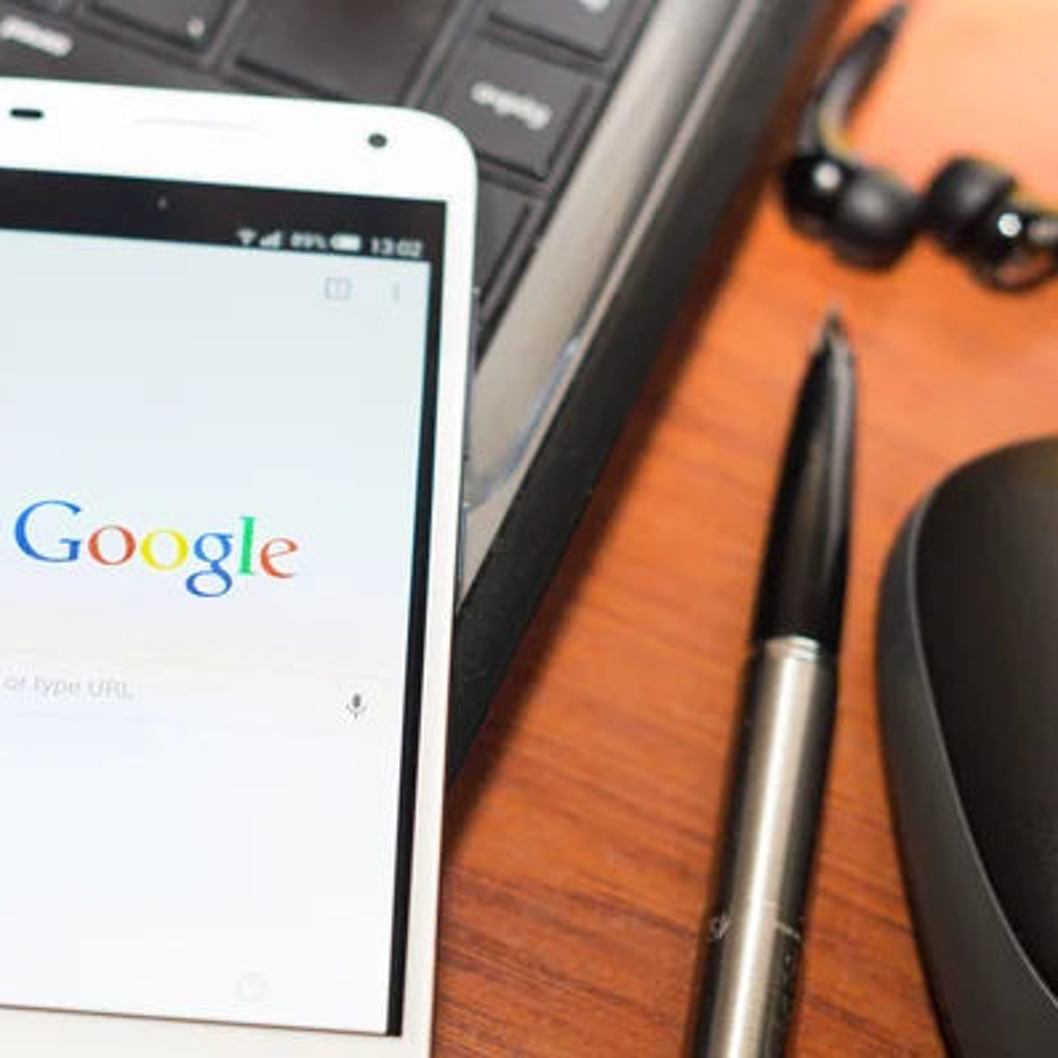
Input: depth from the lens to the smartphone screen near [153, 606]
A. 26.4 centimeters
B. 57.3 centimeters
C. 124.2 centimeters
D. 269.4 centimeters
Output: A.
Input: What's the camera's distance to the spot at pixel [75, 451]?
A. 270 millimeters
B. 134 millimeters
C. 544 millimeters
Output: A.
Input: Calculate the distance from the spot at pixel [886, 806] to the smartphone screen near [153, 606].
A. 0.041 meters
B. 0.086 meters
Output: B.
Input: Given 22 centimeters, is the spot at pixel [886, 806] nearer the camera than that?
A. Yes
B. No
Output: B.
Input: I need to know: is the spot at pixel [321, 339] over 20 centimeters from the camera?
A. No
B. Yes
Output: B.
